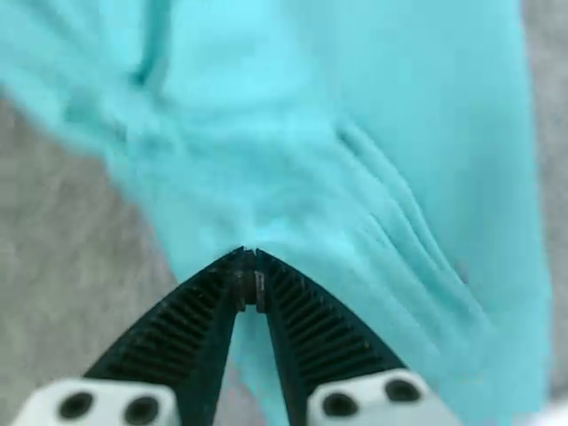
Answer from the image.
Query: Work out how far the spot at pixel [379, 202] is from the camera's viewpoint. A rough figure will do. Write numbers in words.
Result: five inches
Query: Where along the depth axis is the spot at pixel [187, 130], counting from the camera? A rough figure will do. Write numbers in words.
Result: five inches
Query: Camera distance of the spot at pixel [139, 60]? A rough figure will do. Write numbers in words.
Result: five inches
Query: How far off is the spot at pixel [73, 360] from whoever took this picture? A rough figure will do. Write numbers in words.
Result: seven inches
